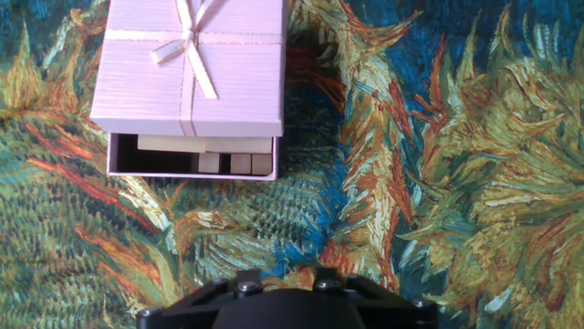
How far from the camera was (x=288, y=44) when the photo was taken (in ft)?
1.384

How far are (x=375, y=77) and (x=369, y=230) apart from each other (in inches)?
6.14

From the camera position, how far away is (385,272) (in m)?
0.413

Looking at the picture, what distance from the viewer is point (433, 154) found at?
0.420 meters

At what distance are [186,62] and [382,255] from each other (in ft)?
0.852

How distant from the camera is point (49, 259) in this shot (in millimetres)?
411

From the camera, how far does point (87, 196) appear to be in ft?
1.361

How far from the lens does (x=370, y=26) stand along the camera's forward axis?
0.424 meters

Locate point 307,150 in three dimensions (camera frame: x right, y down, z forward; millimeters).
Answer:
(14, -10, 417)

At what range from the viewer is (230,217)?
41.3 cm

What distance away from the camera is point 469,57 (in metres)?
0.424

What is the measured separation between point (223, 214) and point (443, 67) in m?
0.269

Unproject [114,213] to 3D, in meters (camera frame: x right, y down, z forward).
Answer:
(-0.180, 0.053, 0.414)

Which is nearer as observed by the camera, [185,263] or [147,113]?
[147,113]

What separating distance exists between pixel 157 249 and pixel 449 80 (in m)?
0.340

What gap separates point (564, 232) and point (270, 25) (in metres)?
0.355

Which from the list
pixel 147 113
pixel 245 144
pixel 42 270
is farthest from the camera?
pixel 42 270

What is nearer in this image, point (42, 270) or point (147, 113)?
point (147, 113)

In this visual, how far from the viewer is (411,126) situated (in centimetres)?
42.1

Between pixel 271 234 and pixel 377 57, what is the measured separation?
210 millimetres

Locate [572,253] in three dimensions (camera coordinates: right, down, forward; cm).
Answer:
(28.2, 9.4, 41.8)

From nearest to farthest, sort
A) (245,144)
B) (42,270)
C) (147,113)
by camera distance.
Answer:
(147,113) < (245,144) < (42,270)

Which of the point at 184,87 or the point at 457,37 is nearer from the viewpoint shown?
the point at 184,87
